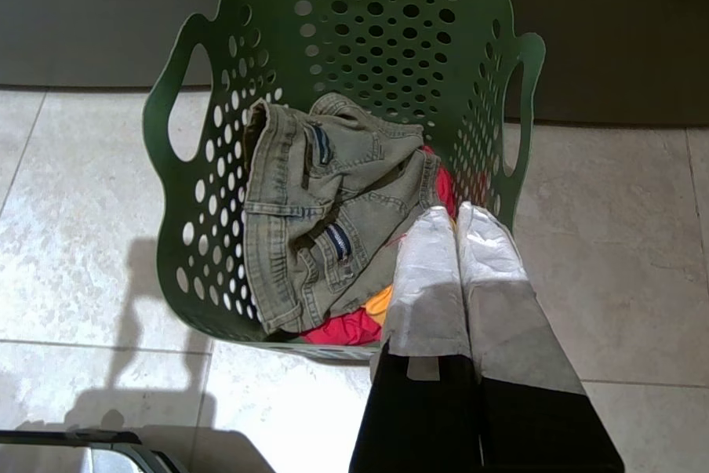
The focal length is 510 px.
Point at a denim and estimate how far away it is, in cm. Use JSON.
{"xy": [342, 168], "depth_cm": 59.9}
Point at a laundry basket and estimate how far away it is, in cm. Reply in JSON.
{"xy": [383, 29], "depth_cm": 57.8}
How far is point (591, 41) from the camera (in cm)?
61.4
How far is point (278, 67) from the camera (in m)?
0.589
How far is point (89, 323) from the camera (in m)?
0.662
